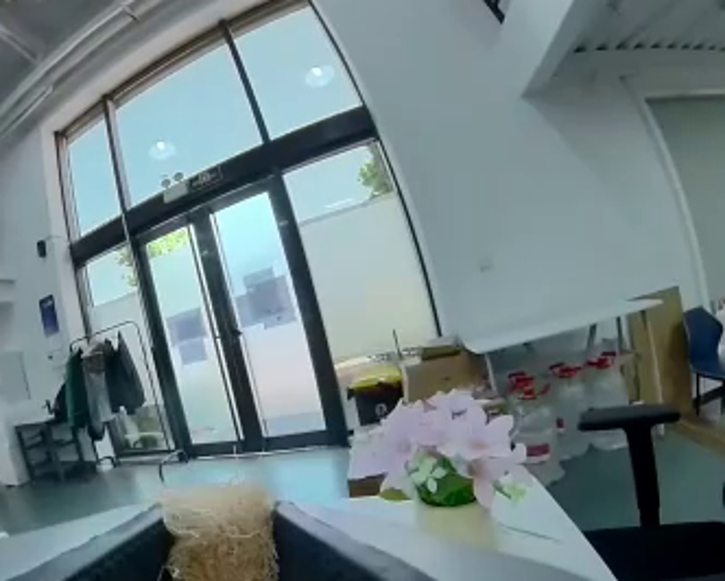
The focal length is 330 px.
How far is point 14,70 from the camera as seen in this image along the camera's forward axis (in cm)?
242.1

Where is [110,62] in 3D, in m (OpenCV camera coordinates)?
(-2.477, -2.762, 2.651)

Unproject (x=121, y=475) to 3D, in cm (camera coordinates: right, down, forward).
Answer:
(-220.0, 180.6, 225.3)

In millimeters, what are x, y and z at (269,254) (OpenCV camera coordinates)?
(-782, -329, 2822)

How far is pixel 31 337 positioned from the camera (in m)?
2.434

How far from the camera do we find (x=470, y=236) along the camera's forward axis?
2.500 metres

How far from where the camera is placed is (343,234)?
9.304 ft

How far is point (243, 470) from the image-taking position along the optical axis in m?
2.305

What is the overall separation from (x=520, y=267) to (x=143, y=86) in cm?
415.7

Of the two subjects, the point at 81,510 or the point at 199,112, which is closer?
the point at 81,510

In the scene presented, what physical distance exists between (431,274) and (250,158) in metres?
1.851

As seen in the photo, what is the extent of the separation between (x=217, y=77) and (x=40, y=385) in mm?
4038

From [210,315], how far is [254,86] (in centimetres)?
231.3

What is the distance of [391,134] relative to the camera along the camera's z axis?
2.598 m

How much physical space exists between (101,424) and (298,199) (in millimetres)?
2845

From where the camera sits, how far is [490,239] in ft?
8.173

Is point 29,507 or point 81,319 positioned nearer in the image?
point 29,507

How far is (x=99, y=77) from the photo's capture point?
104.40 inches

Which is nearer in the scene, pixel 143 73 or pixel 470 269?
pixel 470 269

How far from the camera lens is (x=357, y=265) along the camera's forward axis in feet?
9.214

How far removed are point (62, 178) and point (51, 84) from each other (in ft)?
3.839
